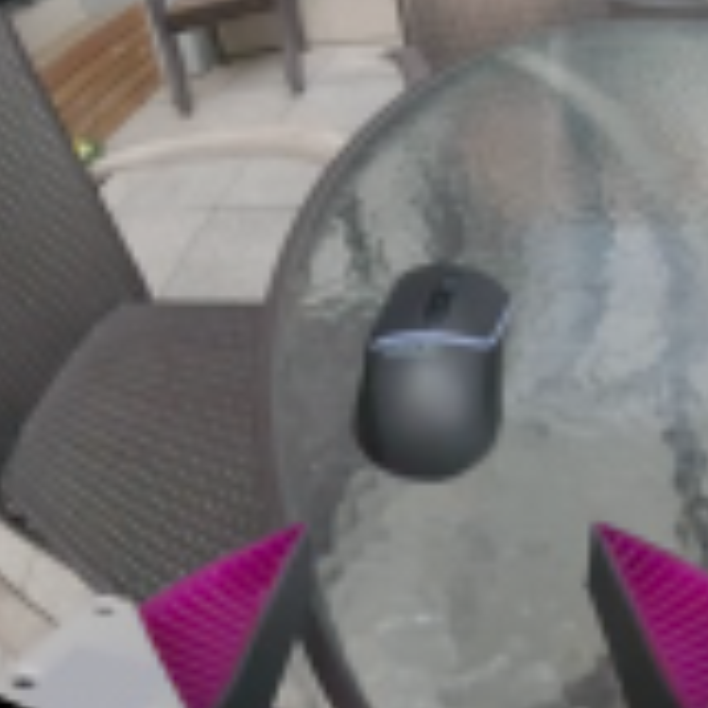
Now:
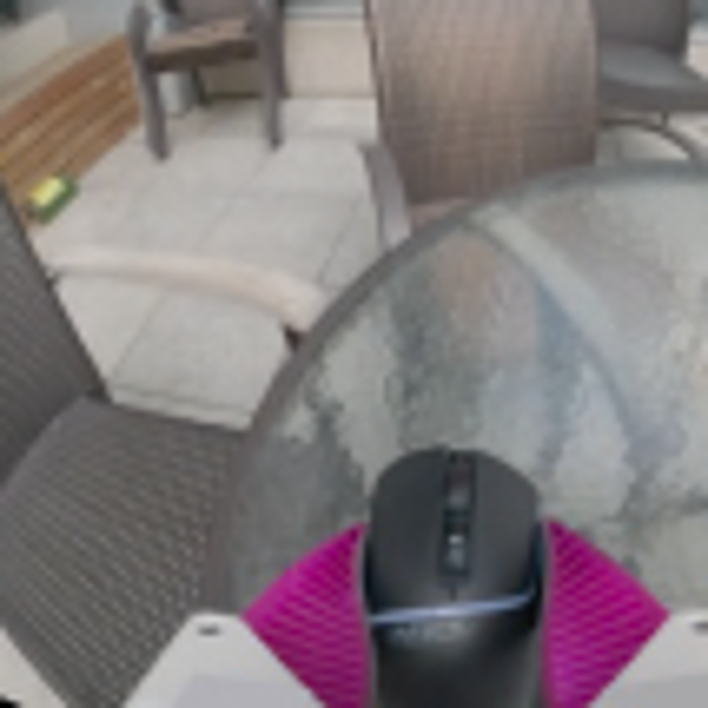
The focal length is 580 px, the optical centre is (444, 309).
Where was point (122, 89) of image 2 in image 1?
[141, 55]
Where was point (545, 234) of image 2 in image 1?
[568, 62]
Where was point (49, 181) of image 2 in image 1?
[75, 146]
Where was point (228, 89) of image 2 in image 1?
[246, 47]
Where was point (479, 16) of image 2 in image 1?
out of view
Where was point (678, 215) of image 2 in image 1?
[686, 50]
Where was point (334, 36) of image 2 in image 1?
out of view
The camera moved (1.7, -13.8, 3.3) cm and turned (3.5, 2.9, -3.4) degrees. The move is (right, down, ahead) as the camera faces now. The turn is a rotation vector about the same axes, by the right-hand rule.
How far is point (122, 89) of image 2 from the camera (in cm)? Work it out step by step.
In image 1: (141, 55)
Lens distortion: too large to triangulate
Estimated depth ~ 236.9 cm
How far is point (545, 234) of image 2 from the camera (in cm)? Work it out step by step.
In image 1: (568, 62)
Lens distortion: too large to triangulate
Estimated depth ~ 51.9 cm
